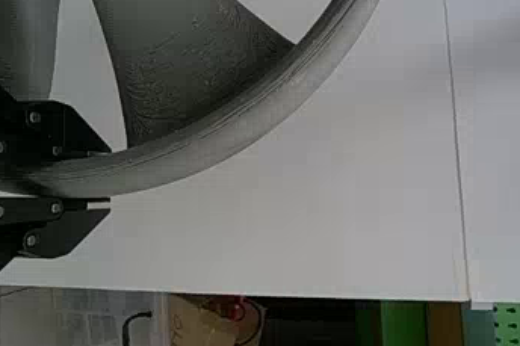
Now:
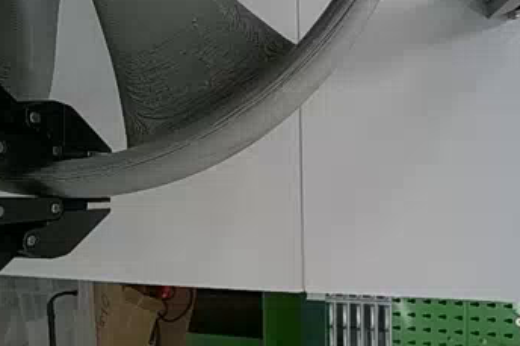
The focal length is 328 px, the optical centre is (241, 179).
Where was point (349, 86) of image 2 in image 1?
[509, 88]
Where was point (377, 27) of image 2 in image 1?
out of view
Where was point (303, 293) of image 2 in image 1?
[467, 302]
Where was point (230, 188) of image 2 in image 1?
[381, 193]
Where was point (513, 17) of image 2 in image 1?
out of view
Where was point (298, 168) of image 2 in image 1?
[456, 171]
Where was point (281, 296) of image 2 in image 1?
[402, 312]
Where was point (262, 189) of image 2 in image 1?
[417, 193]
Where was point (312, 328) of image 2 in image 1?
[479, 341]
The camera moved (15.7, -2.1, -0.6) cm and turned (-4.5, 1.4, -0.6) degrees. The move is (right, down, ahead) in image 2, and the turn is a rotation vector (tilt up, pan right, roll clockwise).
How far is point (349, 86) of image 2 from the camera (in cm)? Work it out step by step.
In image 1: (509, 88)
Lens distortion: small
With the camera's turn undone = (509, 88) rotated by (4.5, -1.4, 0.6) degrees = (503, 65)
Shift in x = 503 - 349 = 154 px
Pixels from centre = 503 - 241 = 262 px
Depth = (focal length × move right - pixels from centre × move ahead) / shift = (328 × 15.7 - 262 × (-0.6)) / 154 = (5149.6 - (-157.2)) / 154 = 5306.8 / 154 = 34.5 cm
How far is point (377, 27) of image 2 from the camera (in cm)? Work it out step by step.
In image 1: out of view, so can't triangulate
Depth ≈ 33.2 cm
